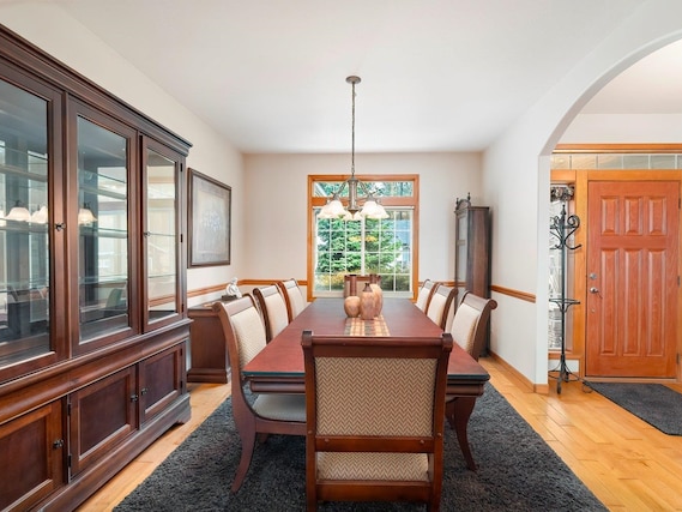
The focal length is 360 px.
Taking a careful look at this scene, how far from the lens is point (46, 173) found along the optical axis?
159 centimetres

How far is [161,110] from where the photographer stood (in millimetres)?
3083

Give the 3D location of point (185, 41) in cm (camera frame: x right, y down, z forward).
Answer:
(-99, -137, 235)

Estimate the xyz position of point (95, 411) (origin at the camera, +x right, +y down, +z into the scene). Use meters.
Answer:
(-1.23, 0.78, 1.86)

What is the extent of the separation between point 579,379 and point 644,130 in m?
2.53

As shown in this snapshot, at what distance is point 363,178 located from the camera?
4929 mm

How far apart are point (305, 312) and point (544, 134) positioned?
97.5 inches

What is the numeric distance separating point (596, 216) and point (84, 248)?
4.09 m

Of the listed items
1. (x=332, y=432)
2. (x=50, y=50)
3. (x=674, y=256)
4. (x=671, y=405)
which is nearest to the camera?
(x=332, y=432)

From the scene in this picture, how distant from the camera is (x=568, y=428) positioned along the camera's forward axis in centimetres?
252

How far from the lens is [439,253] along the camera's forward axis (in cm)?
487

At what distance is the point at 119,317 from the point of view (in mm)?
2074

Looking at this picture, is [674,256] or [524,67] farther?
[674,256]

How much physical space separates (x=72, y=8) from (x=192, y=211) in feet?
6.05

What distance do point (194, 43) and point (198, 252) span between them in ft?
6.62

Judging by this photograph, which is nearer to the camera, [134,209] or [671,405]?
[134,209]

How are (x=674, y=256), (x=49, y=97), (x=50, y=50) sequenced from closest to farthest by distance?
(x=49, y=97)
(x=50, y=50)
(x=674, y=256)

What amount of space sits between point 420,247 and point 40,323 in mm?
4066

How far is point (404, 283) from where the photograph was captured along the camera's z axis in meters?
5.00

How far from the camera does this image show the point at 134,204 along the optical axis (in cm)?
217

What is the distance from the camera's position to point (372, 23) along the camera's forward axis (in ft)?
6.91

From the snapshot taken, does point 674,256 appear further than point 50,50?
Yes

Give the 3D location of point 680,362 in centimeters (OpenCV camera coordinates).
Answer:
(330, 104, 339)
